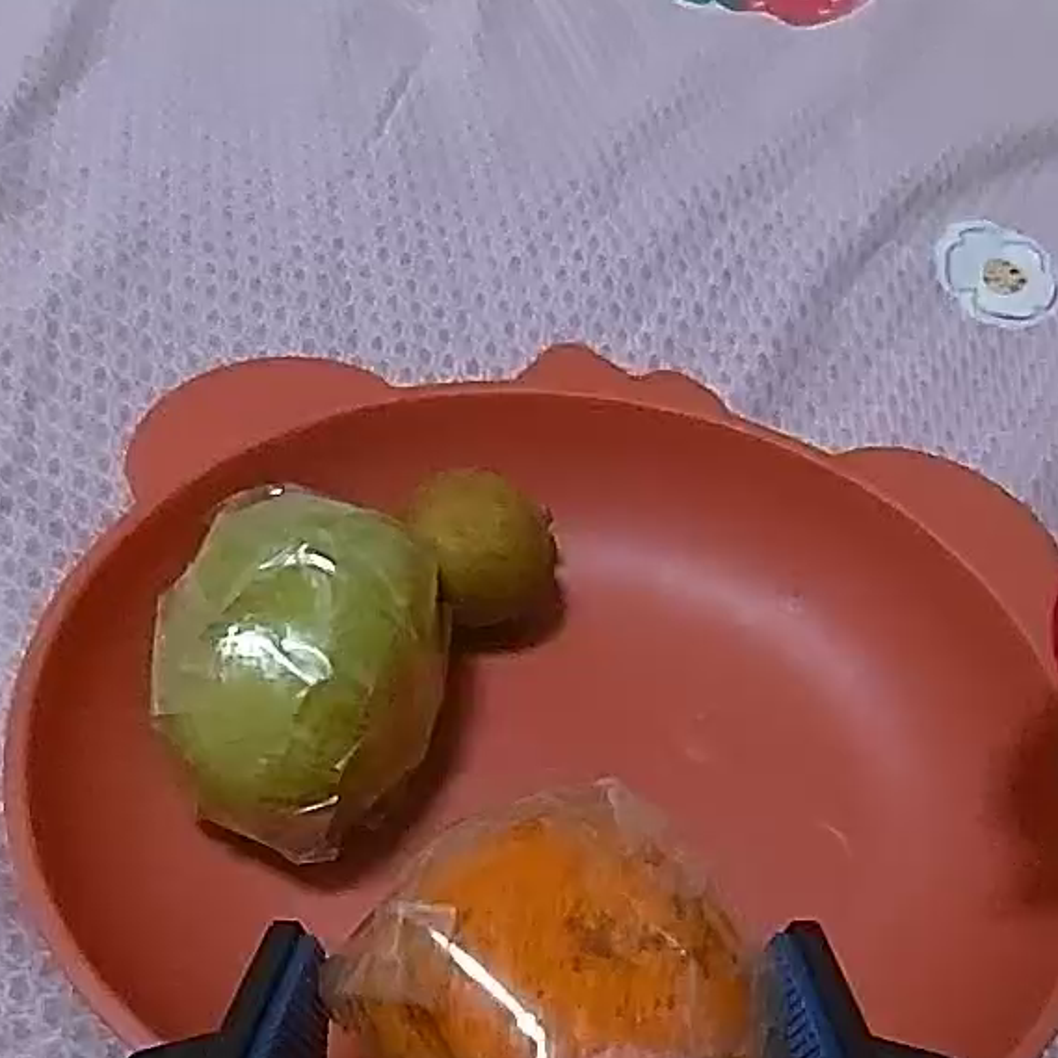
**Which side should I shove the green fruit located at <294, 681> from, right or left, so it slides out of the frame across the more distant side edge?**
Left.

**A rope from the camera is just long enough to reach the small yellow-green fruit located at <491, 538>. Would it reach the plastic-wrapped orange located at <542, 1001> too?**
Yes.

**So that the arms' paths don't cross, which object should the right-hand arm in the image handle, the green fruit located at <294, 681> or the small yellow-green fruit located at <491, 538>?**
The small yellow-green fruit.

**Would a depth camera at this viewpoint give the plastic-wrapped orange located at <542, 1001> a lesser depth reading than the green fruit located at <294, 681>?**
Yes.

